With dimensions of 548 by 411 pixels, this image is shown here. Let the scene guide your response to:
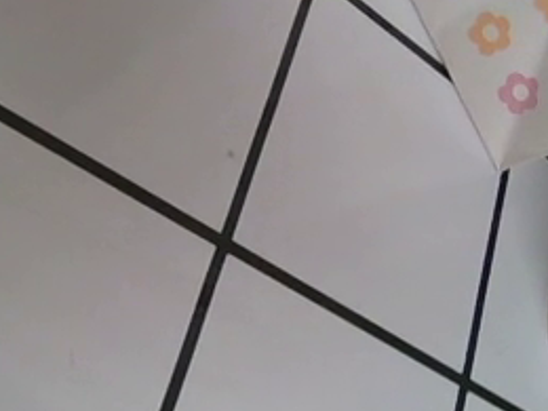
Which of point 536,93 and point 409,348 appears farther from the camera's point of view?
point 536,93

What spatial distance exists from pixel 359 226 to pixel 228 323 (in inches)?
2.28

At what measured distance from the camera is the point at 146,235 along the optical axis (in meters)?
0.21

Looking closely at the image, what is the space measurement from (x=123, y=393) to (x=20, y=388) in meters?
0.03

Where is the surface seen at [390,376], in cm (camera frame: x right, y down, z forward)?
(3.5, 5.2, 25.5)

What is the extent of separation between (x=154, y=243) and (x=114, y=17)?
0.202ft

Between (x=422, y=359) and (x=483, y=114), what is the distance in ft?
0.30

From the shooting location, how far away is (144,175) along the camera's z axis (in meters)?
0.22

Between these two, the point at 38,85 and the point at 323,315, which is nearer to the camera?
the point at 38,85

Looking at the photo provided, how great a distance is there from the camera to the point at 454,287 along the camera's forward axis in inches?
10.98

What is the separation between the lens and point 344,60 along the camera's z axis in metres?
0.27

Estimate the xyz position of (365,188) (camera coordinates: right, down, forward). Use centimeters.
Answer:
(2.8, -0.5, 26.4)

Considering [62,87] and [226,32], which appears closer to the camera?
[62,87]

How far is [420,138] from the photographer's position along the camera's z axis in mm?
284

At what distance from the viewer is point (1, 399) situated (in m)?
0.18

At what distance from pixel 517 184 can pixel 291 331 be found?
12.0 centimetres

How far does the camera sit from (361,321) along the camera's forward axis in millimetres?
252

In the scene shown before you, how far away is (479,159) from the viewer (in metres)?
0.30

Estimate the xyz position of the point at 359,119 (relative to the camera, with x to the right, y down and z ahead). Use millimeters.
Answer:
(27, -27, 269)

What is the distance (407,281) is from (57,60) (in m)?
0.13

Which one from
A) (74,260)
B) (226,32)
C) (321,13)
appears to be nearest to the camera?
(74,260)

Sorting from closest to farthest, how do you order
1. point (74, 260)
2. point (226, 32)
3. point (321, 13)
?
point (74, 260)
point (226, 32)
point (321, 13)

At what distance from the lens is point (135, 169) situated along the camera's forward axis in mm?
216
